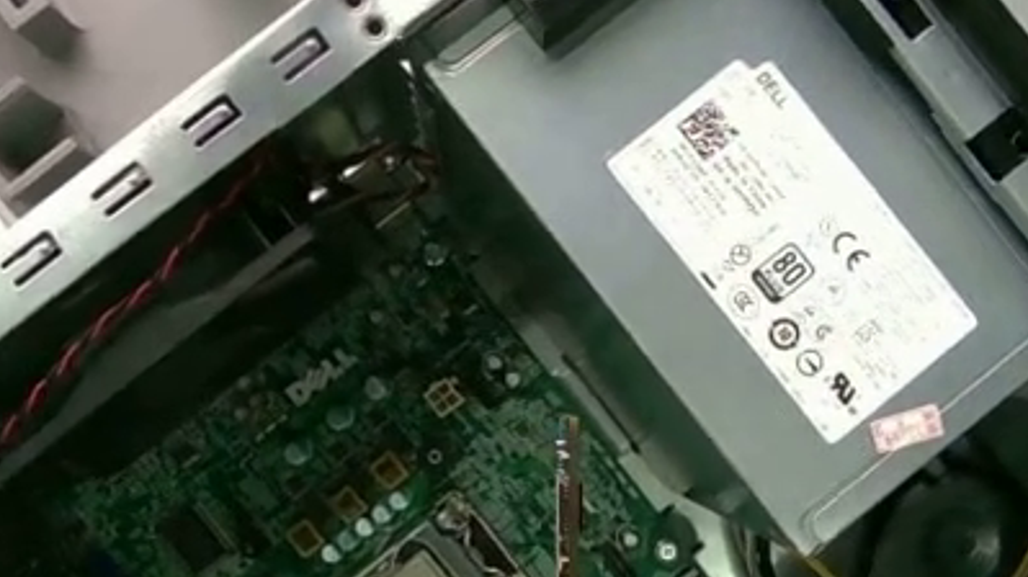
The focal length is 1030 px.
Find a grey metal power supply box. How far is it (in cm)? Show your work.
Pixel: (745, 220)
Endpoints: (595, 36), (918, 467)
Size in pixels = √((918 − 595)² + (467 − 36)²) = 539 px
Physical size ≈ 11.5 cm
Distance = focal length × physical size ÷ size in pixels = 1030 × 11.5 ÷ 539 = 22.0 cm
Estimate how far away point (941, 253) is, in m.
0.22
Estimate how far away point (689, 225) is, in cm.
21.8
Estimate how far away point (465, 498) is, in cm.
35.1
